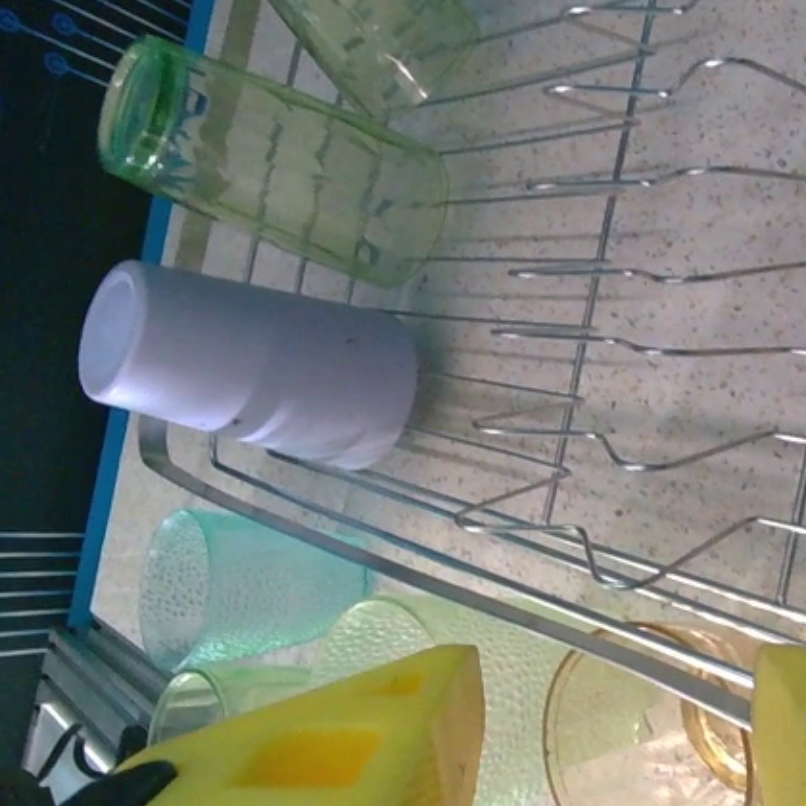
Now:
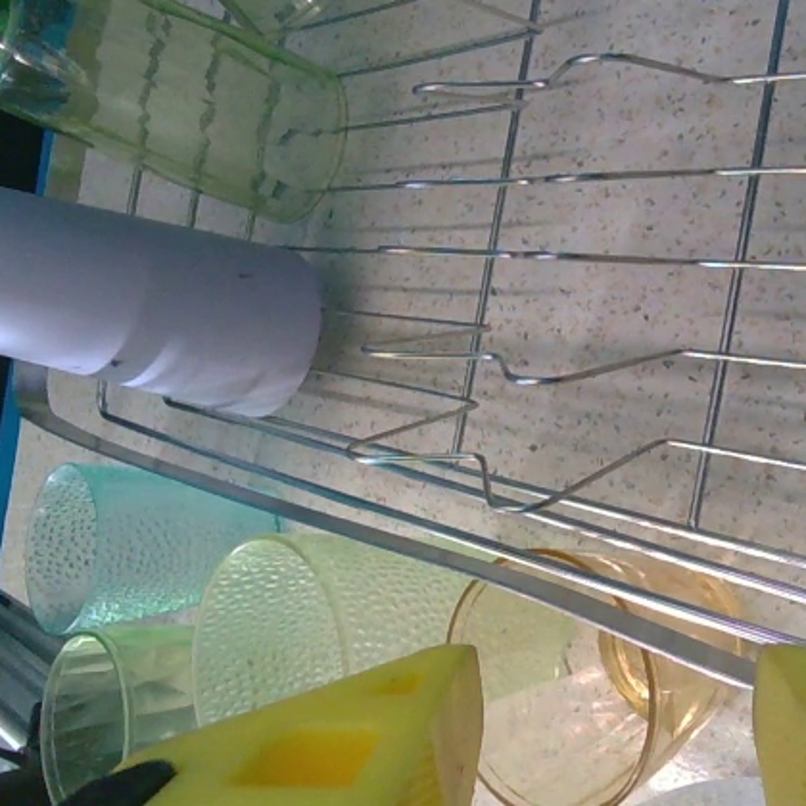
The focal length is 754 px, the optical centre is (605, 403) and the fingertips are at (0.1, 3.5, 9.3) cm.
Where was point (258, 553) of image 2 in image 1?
[371, 612]
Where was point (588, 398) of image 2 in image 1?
[673, 467]
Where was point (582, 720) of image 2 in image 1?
[666, 784]
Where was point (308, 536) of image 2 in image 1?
[414, 598]
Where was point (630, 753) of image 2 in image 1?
out of view
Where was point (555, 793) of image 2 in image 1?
out of view
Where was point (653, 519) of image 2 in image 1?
[737, 591]
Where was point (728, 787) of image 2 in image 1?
out of view
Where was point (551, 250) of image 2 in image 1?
[640, 325]
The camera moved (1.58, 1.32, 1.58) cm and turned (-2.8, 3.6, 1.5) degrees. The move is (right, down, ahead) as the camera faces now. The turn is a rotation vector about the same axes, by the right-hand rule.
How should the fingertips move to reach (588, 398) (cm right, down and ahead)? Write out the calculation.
In image 1: (673, 467)
Lens distortion: small
Corrected for the turn = (673, 467) rotated by (2.8, -3.6, -1.5) degrees = (626, 429)
Shift in x = 626 − 588 = 38 px
Pixels from centre = 626 − 605 = 21 px
Depth = (focal length × move right − pixels from centre × move ahead) ÷ shift = (754 × 1.58 − 21 × 1.58) ÷ 38 = (1191.32 − 33.18) ÷ 38 = 1158.14 ÷ 38 = 30.5 cm
Right of the camera = (x − centre x) × depth ÷ focal length = (588 − 605) × 30.5 ÷ 754 = -0.7 cm
Down from the camera = (y − centre y) × depth ÷ focal length = (398 − 403) × 30.5 ÷ 754 = -0.2 cm
Offset = (right, down, depth) − fingertips = (-0.7, -0.2, 30.5) − (0.1, 3.5, 9.3) = (-0.8, -3.7, 21.2) cm
Between the fingers? no
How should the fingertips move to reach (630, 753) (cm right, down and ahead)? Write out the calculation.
In image 1: out of view, so can't triangulate
Depth by eye ≈ 24.5 cm
Right of the camera = (x − centre x) × depth ÷ focal length = (630 − 605) × 24.5 ÷ 754 = 0.8 cm
Down from the camera = (y − centre y) × depth ÷ focal length = (753 − 403) × 24.5 ÷ 754 = 11.4 cm
Offset = (right, down, depth) − fingertips = (0.8, 11.4, 24.5) − (0.1, 3.5, 9.3) = (0.7, 7.9, 15.2) cm
Between the fingers? no
